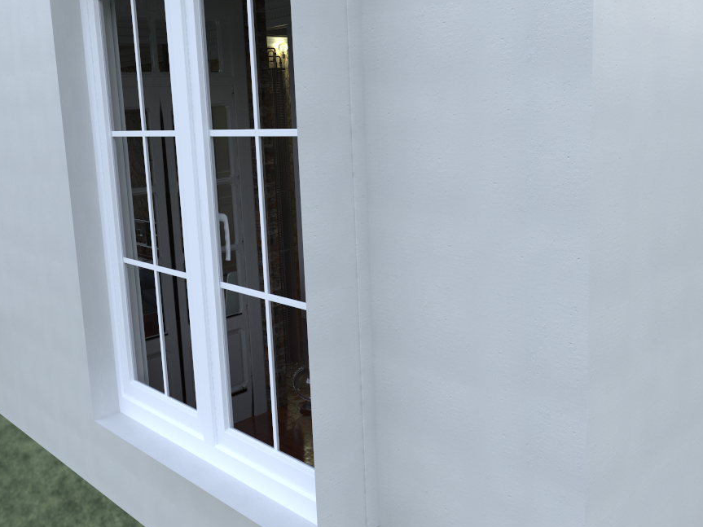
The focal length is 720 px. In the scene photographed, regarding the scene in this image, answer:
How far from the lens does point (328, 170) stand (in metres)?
2.02

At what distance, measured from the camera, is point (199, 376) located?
2757 millimetres

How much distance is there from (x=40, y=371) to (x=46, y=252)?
0.83 m

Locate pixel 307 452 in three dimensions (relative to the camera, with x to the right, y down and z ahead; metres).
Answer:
(-0.26, 1.12, 4.35)

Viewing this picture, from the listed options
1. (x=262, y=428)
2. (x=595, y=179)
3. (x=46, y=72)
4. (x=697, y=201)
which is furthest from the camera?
(x=262, y=428)

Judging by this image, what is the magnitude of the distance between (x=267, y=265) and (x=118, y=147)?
1175mm

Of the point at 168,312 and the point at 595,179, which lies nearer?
the point at 595,179

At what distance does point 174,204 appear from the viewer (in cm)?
423

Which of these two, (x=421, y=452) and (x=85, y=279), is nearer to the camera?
(x=421, y=452)

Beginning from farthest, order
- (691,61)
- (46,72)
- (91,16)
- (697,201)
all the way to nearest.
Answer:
(46,72) → (91,16) → (697,201) → (691,61)

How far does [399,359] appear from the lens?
217 centimetres

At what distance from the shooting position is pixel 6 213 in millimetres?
4342

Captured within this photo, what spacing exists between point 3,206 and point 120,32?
11.9 ft

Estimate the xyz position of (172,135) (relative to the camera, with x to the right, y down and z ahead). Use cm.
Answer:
(-67, -48, 267)

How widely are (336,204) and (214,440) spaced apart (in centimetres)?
120

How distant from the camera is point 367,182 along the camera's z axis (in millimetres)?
2134

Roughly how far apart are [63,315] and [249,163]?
146cm

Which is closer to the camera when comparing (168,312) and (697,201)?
(697,201)

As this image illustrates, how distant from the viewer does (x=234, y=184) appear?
452cm

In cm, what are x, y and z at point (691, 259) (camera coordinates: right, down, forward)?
(98, -1, 212)

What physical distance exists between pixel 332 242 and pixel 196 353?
98 centimetres

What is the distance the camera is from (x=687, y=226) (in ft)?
6.82

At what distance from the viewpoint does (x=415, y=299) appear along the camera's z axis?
209 centimetres
